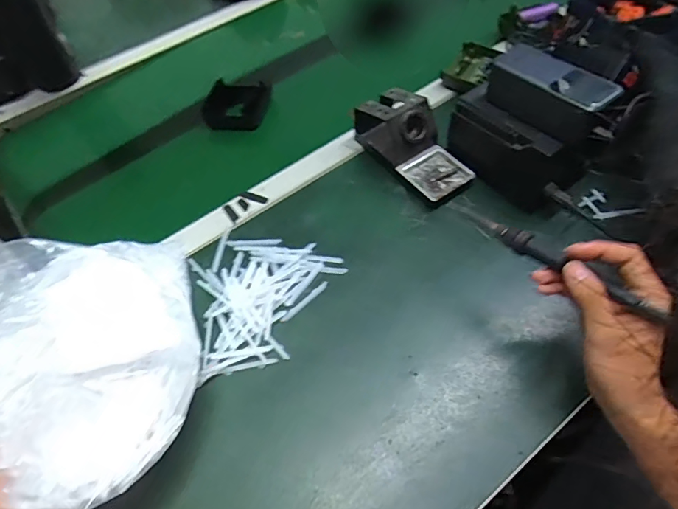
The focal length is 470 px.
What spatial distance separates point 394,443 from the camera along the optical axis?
419 millimetres

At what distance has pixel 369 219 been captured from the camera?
0.573 m

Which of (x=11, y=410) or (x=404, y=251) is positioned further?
(x=404, y=251)

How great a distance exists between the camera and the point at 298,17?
3.430 ft

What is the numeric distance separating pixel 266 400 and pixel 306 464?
2.78 inches

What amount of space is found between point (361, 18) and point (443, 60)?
24.9 centimetres

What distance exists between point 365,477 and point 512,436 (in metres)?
0.137

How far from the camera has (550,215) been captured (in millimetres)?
553

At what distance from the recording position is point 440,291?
0.515m

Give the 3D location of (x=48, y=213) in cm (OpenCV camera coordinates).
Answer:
(-44.2, -6.2, 71.2)

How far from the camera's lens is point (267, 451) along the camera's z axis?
1.381 feet

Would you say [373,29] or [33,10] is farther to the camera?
[373,29]

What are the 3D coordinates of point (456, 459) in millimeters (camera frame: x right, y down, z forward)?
(103, 179, 409)

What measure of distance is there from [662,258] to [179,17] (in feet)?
3.374

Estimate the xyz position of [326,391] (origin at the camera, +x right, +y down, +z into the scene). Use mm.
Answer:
(-12, 131, 449)

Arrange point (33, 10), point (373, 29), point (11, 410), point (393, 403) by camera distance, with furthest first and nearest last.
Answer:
point (373, 29) → point (33, 10) → point (393, 403) → point (11, 410)

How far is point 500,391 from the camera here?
1.451 ft

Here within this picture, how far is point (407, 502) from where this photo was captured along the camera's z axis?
39.0 cm

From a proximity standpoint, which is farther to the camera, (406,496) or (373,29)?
(373,29)

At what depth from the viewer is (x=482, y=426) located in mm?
425

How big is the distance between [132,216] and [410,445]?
1.972ft

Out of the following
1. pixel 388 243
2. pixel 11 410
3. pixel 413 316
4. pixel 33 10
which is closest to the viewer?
pixel 11 410

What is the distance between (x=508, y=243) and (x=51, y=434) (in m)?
0.398
